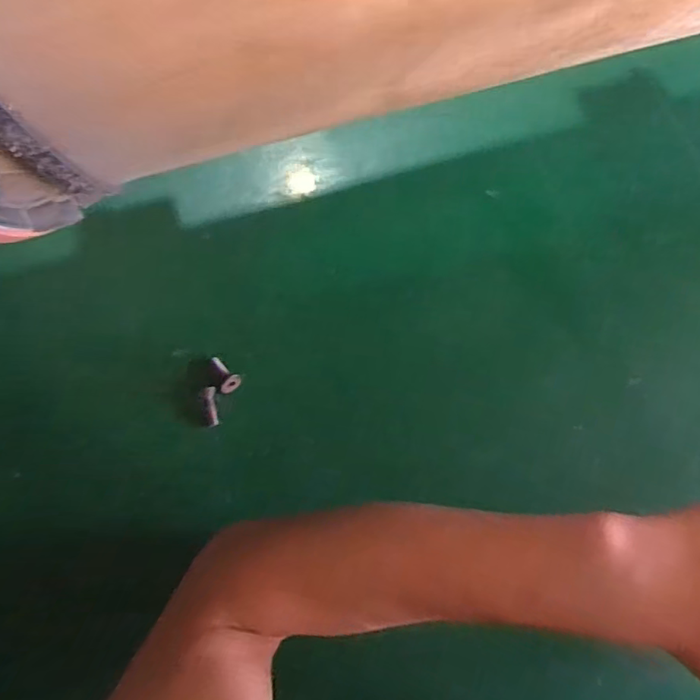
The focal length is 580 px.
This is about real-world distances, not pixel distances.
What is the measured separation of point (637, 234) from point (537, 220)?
0.284 feet

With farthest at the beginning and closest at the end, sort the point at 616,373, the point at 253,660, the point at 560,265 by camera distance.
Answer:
the point at 560,265 > the point at 616,373 > the point at 253,660

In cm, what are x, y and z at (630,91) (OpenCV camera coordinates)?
(26.8, -24.7, 55.2)

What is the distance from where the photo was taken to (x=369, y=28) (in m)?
0.18

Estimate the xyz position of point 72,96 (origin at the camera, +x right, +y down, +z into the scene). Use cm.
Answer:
(-8.5, -7.8, 17.8)

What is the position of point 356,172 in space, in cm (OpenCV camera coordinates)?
(0.6, -16.8, 54.7)

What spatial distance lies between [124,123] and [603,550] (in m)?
0.26

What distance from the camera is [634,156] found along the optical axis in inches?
21.06

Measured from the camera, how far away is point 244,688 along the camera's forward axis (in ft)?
0.98

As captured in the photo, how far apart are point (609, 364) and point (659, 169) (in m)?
0.20

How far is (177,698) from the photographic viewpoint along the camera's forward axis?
28.7cm

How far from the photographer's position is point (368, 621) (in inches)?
12.37

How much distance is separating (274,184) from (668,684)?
1.644 ft

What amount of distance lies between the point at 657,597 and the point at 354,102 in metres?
0.24

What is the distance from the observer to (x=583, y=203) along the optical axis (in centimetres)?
52.2

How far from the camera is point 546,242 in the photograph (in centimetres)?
51.6

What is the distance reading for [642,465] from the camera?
1.407ft

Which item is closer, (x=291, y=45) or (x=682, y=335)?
(x=291, y=45)

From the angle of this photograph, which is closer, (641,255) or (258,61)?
(258,61)

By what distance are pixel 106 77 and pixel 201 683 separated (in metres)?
0.28

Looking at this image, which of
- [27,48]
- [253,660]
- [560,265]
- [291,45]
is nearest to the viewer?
[27,48]

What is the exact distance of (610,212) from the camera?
0.52m

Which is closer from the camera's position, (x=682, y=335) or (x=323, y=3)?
(x=323, y=3)
